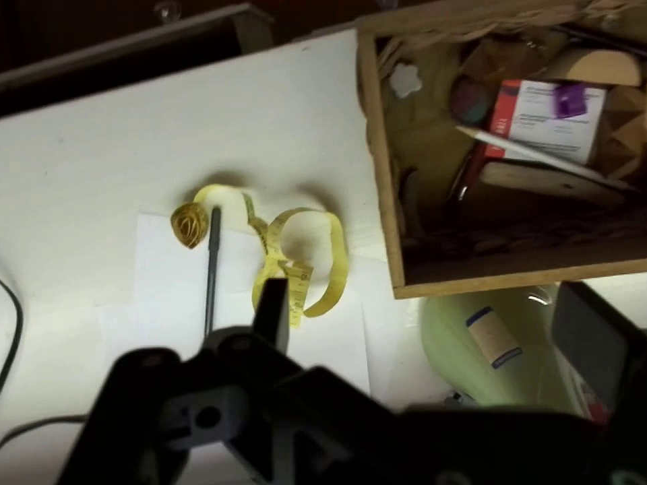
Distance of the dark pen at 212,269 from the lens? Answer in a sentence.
Looking through the camera, the dark pen at 212,269 is about 48.8 cm away.
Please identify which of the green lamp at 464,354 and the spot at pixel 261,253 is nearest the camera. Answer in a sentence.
Of the green lamp at 464,354 and the spot at pixel 261,253, the lower depth value goes to the green lamp at 464,354.
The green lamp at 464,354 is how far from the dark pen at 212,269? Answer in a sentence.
The 3D distance between the dark pen at 212,269 and the green lamp at 464,354 comes to 24.8 cm.
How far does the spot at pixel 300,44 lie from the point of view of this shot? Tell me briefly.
The spot at pixel 300,44 sits 42.6 cm from the camera.
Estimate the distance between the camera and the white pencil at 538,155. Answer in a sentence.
The distance from the camera to the white pencil at 538,155 is 41.8 cm.
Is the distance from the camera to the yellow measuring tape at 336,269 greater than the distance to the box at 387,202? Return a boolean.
True
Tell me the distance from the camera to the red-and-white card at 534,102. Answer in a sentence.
Relative to the camera, the red-and-white card at 534,102 sits at a depth of 41.2 cm.
